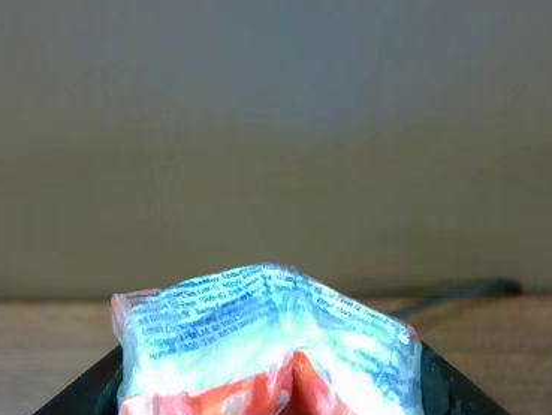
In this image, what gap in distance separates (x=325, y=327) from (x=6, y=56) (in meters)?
0.176

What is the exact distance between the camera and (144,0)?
0.548ft

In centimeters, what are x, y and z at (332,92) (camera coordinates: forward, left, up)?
(19.2, -2.3, 4.6)

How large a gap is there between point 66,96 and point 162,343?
157 mm

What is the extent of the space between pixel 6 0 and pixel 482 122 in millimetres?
189

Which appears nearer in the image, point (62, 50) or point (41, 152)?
point (62, 50)

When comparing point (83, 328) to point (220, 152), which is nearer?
point (220, 152)

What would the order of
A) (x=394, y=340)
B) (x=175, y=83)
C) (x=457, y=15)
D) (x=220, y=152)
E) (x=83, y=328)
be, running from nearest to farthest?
(x=394, y=340) < (x=457, y=15) < (x=175, y=83) < (x=220, y=152) < (x=83, y=328)

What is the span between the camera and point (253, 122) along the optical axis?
205 mm

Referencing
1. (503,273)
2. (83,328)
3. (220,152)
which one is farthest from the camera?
(83,328)

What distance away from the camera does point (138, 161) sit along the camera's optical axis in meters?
0.224

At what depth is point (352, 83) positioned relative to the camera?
18.8 cm

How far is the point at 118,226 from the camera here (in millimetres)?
261

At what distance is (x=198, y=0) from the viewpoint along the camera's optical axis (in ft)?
0.545

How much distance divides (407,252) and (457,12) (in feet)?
0.447

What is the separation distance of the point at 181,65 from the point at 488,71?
117 millimetres

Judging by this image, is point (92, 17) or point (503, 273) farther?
point (503, 273)

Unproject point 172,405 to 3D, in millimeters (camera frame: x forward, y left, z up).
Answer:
(68, 14, -27)

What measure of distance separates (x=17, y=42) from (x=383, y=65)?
140 mm

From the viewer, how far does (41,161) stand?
0.745 ft

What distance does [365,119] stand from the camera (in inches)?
7.90

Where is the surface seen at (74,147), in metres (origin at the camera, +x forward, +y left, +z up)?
(0.220, 0.092, 0.027)

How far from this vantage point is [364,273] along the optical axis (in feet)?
0.924
